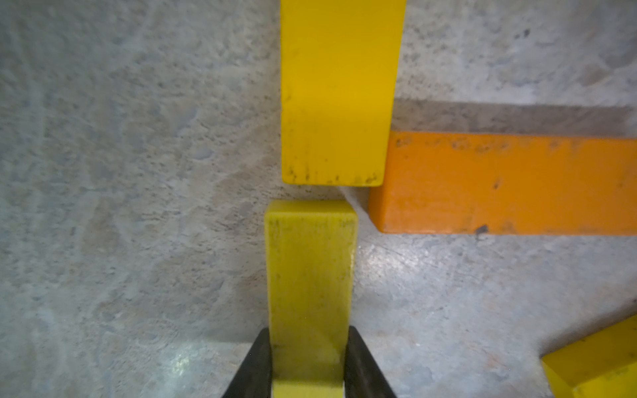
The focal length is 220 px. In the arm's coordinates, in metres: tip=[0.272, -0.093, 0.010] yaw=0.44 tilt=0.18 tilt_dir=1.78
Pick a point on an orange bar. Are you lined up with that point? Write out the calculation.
Orange bar: at (463, 183)
Where the gripper would land: (309, 334)
Error right in the image ≈ 0.043 m
Error up in the image ≈ 0.064 m
Image right, in the arm's axes = (cos(yaw), sin(yaw)) = (cos(0.44), sin(0.44)) = (0.905, 0.426)
Image up, in the arm's axes = (-sin(yaw), cos(yaw)) = (-0.426, 0.905)
Move = error right × image right + error up × image up = 0.043 × (0.905, 0.426) + 0.064 × (-0.426, 0.905) = (0.012, 0.076) m
Goal = tip + move = (0.272, -0.093) + (0.012, 0.076) = (0.284, -0.017) m
Distance to move = √(0.012² + 0.076²) = 0.077 m
Lined up (within 0.02 m)? 0.077 ≥ 0.02, so no
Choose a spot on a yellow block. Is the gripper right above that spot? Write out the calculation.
Yellow block: at (317, 35)
Where the gripper would land: (309, 334)
Error right in the image ≈ 0.000 m
Error up in the image ≈ 0.097 m
Image right, in the arm's axes = (cos(yaw), sin(yaw)) = (cos(0.44), sin(0.44)) = (0.905, 0.426)
Image up, in the arm's axes = (-sin(yaw), cos(yaw)) = (-0.426, 0.905)
Move = error right × image right + error up × image up = 0.000 × (0.905, 0.426) + 0.097 × (-0.426, 0.905) = (-0.041, 0.088) m
Goal = tip + move = (0.272, -0.093) + (-0.041, 0.088) = (0.231, -0.005) m
Distance to move = √((-0.041)² + 0.088²) = 0.097 m
Lined up (within 0.02 m)? 0.097 ≥ 0.02, so no
